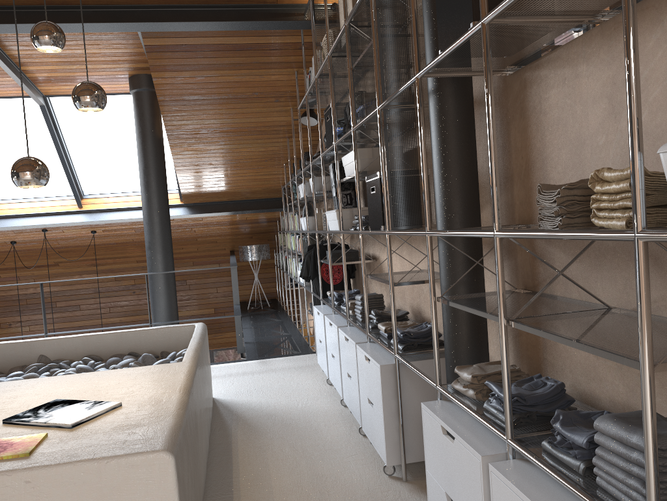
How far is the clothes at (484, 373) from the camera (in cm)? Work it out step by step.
Endpoints: (455, 373), (520, 368)
Actual span ~ 22.8 cm
Apparent span = sqrt((520 - 455)**2 + (373 - 368)**2) = 65 px
Focal length ~ 580 px
Distance from the camera = focal length * actual span / apparent span = 580 * 22.8 / 65 = 203.4 cm
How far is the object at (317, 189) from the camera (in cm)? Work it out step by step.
Endpoints: (298, 189), (330, 185)
Actual span ~ 31.9 cm
Apparent span = sqrt((330 - 298)**2 + (189 - 185)**2) = 32 px
Distance from the camera = focal length * actual span / apparent span = 580 * 31.9 / 32 = 578.2 cm
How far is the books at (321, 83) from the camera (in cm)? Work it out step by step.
Endpoints: (311, 67), (311, 96)
Actual span ~ 25.2 cm
Apparent span = 96 - 67 = 29 px
Distance from the camera = focal length * actual span / apparent span = 580 * 25.2 / 29 = 504.0 cm
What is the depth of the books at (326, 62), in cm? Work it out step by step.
Endpoints: (325, 52), (324, 74)
Actual span ~ 16.7 cm
Apparent span = sqrt((325 - 324)**2 + (74 - 52)**2) = 22 px
Distance from the camera = focal length * actual span / apparent span = 580 * 16.7 / 22 = 440.3 cm
